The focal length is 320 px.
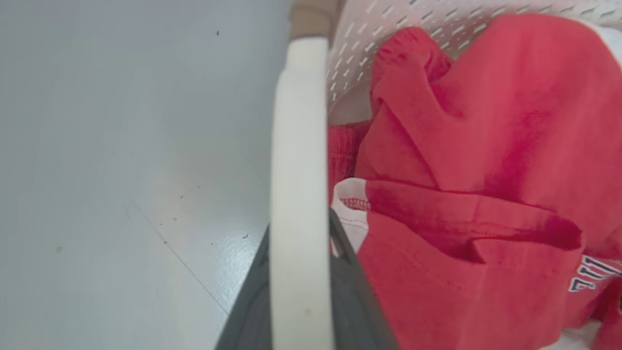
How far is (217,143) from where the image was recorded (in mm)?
239

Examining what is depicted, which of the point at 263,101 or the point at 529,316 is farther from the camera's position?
the point at 263,101

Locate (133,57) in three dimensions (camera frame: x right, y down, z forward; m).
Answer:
(-0.130, -0.086, 0.235)

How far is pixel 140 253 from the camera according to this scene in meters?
0.244

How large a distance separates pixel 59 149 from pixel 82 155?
0.061 ft

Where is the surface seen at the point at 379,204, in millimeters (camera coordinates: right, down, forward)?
(31, 14, 148)

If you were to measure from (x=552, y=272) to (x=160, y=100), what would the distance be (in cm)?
26.6

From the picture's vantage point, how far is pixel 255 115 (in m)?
0.234

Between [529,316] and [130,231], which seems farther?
[130,231]

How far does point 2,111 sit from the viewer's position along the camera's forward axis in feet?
0.769

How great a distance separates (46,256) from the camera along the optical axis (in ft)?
0.788

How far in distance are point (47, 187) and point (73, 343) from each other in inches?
5.03

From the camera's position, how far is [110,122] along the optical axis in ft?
0.777

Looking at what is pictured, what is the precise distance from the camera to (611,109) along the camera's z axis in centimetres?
16.1

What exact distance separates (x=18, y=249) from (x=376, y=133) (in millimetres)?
286

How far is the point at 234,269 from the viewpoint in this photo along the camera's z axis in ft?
0.802

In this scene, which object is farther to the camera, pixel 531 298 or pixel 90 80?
pixel 90 80

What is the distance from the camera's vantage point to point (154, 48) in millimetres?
235

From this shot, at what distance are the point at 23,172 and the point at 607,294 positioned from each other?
0.409 m

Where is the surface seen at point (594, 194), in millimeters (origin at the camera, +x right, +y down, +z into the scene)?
(151, 11, 166)

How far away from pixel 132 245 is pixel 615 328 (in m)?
0.329
